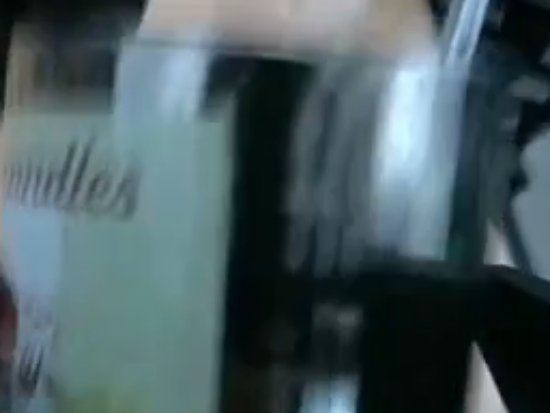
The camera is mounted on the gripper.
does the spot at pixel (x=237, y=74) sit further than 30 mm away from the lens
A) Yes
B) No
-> A
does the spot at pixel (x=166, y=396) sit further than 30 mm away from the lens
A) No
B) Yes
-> B
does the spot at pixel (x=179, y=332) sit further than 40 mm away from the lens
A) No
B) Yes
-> B
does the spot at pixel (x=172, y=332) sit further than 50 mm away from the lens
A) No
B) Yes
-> B
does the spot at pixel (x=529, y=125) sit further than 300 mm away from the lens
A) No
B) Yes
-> B
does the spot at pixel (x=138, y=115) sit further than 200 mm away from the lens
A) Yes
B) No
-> B
